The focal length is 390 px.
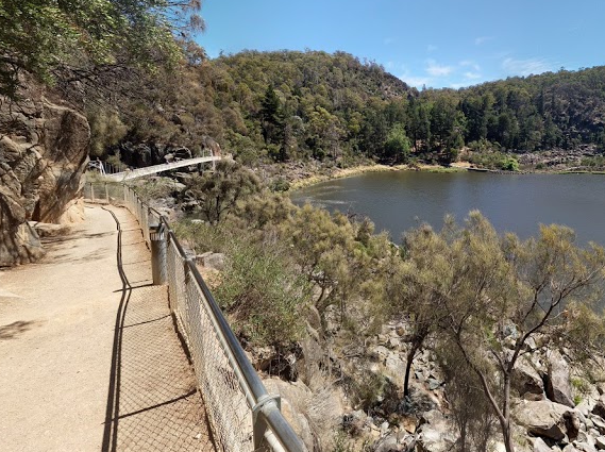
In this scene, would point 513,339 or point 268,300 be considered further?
point 513,339

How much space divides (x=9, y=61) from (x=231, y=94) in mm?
70528

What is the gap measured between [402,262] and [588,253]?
5342 mm

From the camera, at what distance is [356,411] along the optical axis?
9.76 metres

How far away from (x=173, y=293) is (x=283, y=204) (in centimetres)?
1559

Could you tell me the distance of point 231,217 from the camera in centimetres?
2311

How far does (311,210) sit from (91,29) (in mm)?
11988

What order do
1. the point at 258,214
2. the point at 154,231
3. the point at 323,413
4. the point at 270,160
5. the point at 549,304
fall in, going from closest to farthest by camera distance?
the point at 323,413, the point at 154,231, the point at 549,304, the point at 258,214, the point at 270,160

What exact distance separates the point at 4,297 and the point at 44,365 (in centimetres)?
240

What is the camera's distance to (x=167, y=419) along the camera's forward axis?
12.6 feet

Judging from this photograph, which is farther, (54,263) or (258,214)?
(258,214)

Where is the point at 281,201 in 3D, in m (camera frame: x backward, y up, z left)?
(-21.95, 1.45, 0.72)

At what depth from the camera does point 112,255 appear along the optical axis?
9674 millimetres

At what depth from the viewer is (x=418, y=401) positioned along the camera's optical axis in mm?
11789

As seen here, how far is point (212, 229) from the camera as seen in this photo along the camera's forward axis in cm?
1761

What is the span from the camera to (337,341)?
13237mm

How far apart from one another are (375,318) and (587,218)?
34.2 meters

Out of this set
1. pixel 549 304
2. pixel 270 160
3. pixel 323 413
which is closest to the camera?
pixel 323 413

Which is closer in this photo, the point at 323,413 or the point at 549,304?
the point at 323,413

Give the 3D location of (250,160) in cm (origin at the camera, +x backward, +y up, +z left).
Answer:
(-6120, 1017, 648)

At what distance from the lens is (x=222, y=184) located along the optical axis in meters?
25.3

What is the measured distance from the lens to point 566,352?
1147 cm

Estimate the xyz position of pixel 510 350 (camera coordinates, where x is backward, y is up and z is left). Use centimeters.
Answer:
(-1373, -467, -792)
